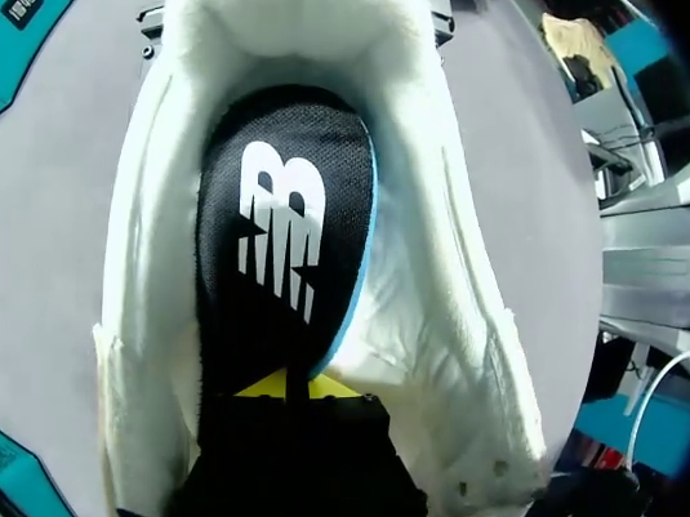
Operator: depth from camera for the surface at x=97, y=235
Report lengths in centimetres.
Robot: I'd estimate 10.7 cm.
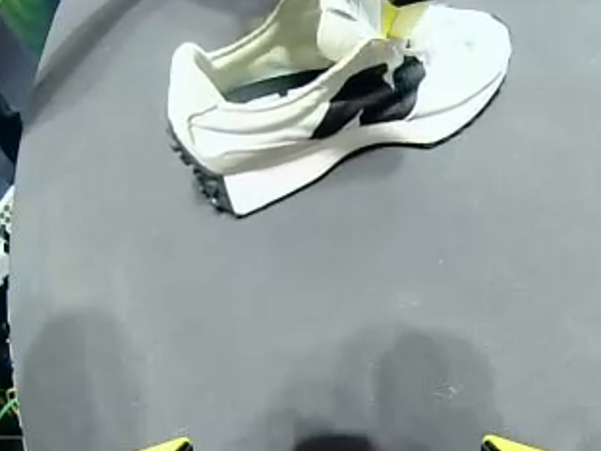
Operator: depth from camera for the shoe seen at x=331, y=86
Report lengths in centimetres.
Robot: I'd estimate 24.3 cm.
